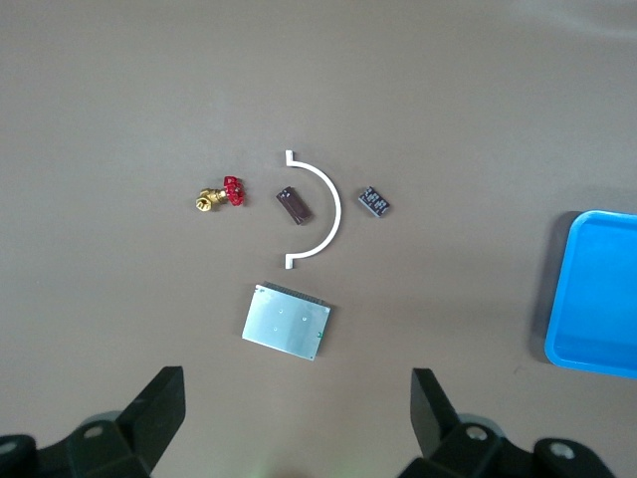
Need depth of the spot at (67, 149) from the camera. Roughly is fine. 67 cm.
Estimate the distance from the camera to the spot at (430, 114). Roughly is fine. 63 cm.
What's the depth of the dark brown capacitor at (293, 208) in this frame? Roughly is fine. 64 cm.
Depth reading at the spot at (282, 33)? Roughly is fine. 63 cm.
From this vantage point, how far off is the spot at (561, 189)? Roughly is fine. 63 cm.
Range to the spot at (478, 76)? Roughly is fine. 62 cm.
Give the depth of the spot at (482, 366) relative to the camera. Roughly is fine. 67 cm.
